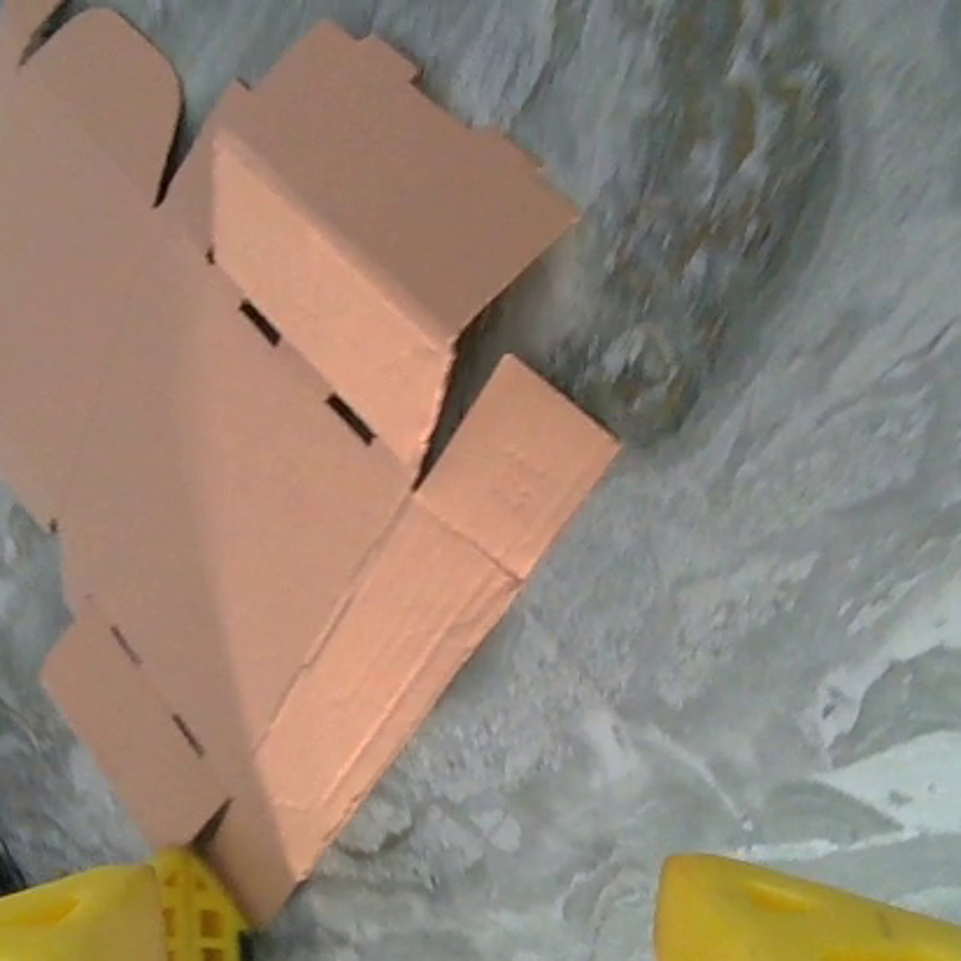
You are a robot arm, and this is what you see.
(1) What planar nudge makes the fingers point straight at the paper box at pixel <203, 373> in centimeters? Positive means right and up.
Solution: -6, 0
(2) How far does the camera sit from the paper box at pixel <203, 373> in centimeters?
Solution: 29
